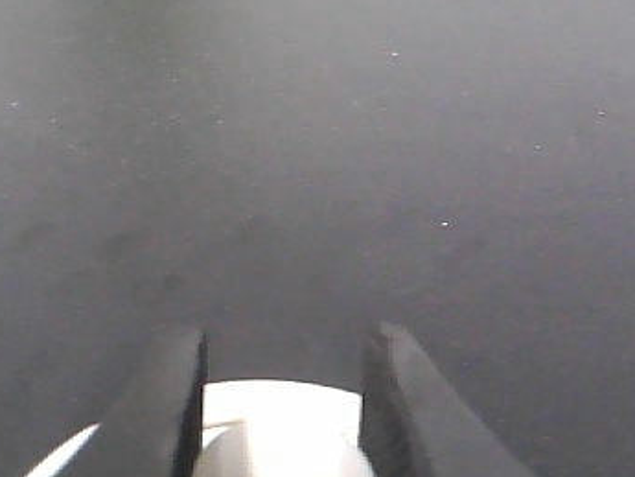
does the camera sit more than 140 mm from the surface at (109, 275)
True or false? true
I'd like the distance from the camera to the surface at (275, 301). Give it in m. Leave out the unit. 0.315
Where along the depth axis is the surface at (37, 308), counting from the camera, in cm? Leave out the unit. 30.9
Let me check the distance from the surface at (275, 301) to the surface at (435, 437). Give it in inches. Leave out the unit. 8.7
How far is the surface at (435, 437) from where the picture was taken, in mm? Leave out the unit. 97
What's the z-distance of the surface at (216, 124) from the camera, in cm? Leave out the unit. 42.5
